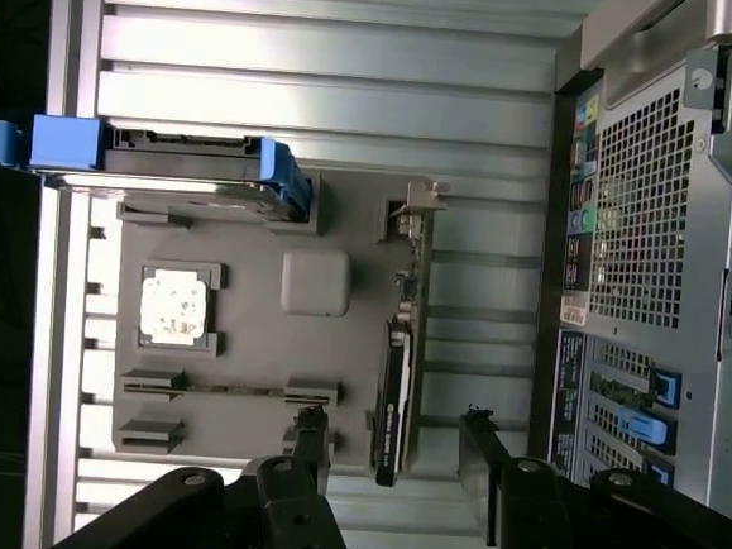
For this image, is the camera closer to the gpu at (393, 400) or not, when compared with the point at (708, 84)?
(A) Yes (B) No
(B)
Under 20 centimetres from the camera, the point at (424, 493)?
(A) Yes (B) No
(B)
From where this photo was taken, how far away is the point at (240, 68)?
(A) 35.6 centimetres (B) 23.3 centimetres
(A)
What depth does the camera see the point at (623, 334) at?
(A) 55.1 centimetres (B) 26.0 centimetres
(B)
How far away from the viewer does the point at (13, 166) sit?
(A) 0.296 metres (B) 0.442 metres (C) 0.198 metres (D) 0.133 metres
(C)
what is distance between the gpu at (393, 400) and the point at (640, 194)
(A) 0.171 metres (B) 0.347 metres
(A)
